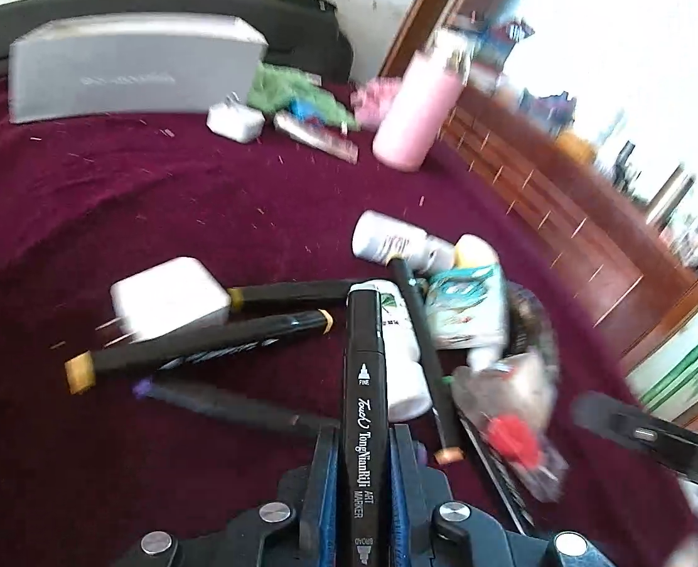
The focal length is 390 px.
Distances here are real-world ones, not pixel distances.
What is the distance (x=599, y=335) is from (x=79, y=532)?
1.570 ft

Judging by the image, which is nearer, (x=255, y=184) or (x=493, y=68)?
(x=255, y=184)

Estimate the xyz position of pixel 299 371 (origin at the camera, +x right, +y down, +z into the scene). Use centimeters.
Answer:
(-2.7, 4.8, 20.7)

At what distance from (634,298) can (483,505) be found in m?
0.844

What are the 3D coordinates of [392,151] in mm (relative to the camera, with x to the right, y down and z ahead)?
(52, -164, 455)

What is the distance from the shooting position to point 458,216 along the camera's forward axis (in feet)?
1.406

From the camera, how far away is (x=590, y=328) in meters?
0.367

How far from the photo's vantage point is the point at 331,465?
89 mm

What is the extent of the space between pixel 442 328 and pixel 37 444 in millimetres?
245

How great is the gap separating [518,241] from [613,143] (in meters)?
0.766

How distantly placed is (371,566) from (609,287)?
3.193 feet

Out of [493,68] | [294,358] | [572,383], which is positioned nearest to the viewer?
[294,358]

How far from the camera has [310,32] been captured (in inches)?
49.65

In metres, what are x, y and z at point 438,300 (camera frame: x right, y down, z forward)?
(0.064, 0.011, 0.269)

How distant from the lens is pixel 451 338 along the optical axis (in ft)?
0.797

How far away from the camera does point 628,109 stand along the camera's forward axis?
807 mm

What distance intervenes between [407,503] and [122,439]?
0.452 ft

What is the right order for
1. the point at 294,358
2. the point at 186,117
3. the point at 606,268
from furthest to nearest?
1. the point at 606,268
2. the point at 186,117
3. the point at 294,358

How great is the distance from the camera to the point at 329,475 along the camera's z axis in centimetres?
8.5

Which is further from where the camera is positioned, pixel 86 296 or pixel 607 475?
pixel 607 475

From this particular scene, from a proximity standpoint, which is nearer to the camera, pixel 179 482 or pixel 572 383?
pixel 179 482

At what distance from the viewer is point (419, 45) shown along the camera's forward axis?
1.414 metres

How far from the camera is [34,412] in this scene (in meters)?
0.130
